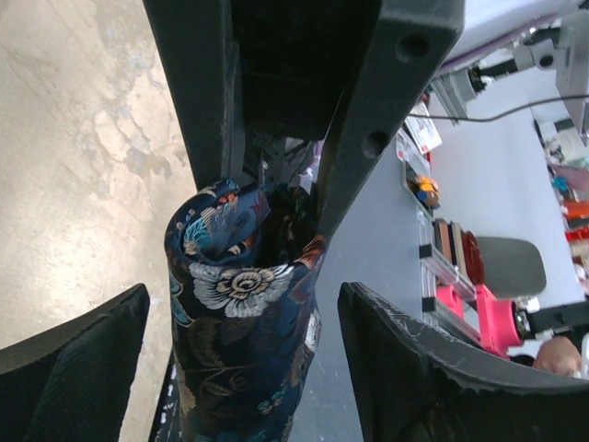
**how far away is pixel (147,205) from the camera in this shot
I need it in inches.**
Close to 13.5in.

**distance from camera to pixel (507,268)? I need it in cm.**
It's 255.4cm away.

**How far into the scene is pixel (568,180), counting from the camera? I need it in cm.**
About 285.1cm.

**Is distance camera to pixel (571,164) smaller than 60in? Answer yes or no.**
No.

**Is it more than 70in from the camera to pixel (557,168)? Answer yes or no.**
Yes.

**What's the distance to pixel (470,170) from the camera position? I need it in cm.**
Looks like 294.2cm.

